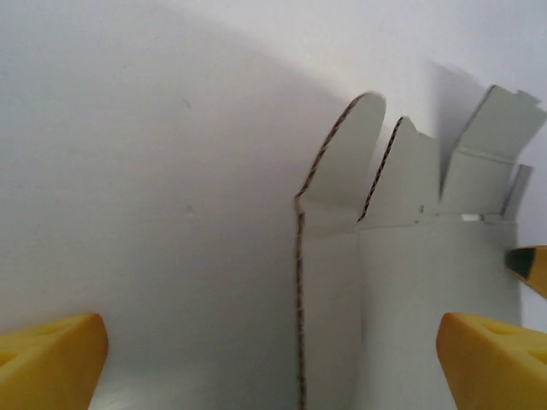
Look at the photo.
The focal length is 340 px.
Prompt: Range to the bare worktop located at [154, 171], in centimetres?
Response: Approx. 10.5 centimetres

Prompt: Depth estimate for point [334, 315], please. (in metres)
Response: Approx. 0.146 metres

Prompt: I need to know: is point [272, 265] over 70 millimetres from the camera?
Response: Yes

